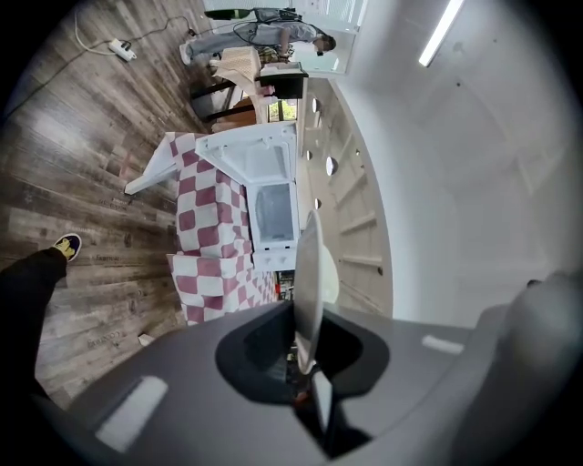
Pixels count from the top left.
### What's the depth to the spot at pixel (271, 202)?
Approx. 2.2 feet

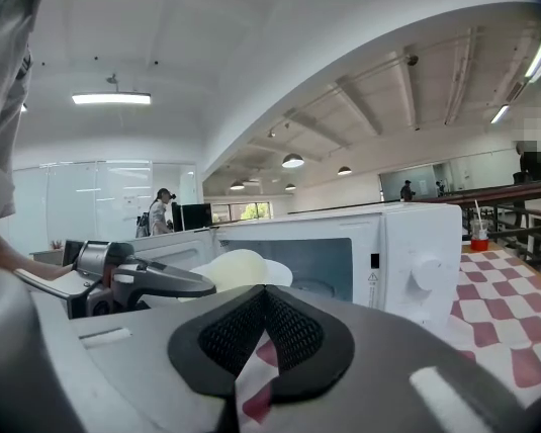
### What's the depth to the spot at pixel (268, 171)?
Approx. 18.3 feet

